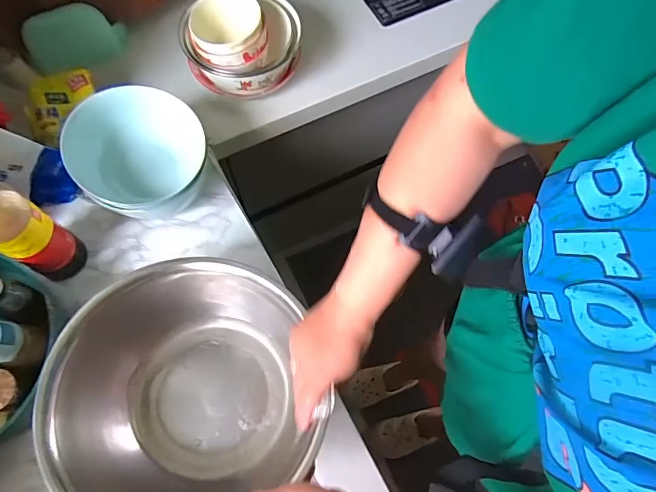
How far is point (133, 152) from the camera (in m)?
0.58
